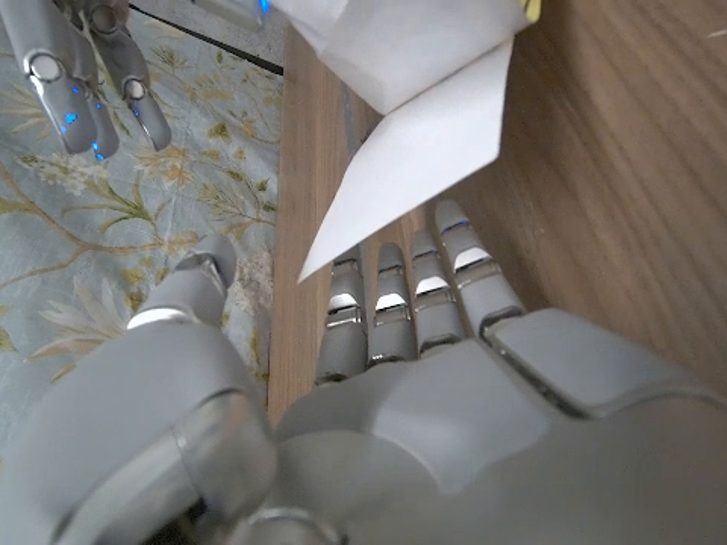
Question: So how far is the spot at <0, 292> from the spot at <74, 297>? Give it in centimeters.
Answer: Around 6.5 cm, point to point.

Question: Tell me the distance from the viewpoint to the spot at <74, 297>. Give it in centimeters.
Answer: Roughly 37.6 cm.

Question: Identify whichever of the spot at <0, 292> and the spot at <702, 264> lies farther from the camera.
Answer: Farther: the spot at <0, 292>

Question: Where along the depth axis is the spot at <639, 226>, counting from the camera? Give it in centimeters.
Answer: About 14.9 cm from the camera.

